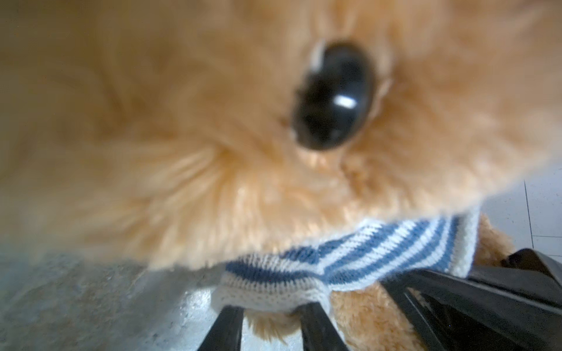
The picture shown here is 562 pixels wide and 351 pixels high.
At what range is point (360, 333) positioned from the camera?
14.1 centimetres

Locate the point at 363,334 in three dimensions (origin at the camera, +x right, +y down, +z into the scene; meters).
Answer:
(0.066, 0.099, 0.141)

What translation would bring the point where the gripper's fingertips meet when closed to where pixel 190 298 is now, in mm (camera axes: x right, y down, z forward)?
(-46, 9, 19)

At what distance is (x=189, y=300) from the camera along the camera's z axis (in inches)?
4.43

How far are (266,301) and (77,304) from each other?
8.1 cm

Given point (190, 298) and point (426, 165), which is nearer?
point (426, 165)

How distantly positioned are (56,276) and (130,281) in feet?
0.088

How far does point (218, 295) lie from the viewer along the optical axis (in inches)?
3.32

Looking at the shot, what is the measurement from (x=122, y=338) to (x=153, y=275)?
0.027 meters

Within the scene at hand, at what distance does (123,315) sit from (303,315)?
85mm

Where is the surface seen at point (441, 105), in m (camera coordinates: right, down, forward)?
(0.041, -0.018, 0.047)

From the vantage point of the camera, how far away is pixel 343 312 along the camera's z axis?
0.145 m

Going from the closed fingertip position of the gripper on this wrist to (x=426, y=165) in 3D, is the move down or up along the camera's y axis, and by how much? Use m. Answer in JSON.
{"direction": "up", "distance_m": 0.056}

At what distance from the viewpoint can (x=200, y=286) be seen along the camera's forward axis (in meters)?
0.117

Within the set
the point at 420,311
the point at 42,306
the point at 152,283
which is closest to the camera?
the point at 42,306

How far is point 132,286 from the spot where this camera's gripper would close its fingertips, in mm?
68

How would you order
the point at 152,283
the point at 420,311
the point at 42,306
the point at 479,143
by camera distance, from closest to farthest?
the point at 479,143 → the point at 42,306 → the point at 152,283 → the point at 420,311

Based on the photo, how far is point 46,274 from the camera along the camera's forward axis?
79 millimetres

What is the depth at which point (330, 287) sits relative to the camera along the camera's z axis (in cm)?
10.9

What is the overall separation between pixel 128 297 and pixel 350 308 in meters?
0.139

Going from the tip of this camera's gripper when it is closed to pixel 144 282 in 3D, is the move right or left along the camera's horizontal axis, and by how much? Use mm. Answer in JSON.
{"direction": "left", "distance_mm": 63}

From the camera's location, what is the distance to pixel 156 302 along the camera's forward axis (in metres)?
0.102

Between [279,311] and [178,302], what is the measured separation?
0.064 meters

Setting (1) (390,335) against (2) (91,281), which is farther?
(1) (390,335)

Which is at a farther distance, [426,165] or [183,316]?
[183,316]

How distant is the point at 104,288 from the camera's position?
89 mm

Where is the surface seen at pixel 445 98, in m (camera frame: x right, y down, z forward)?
(0.042, -0.020, 0.047)
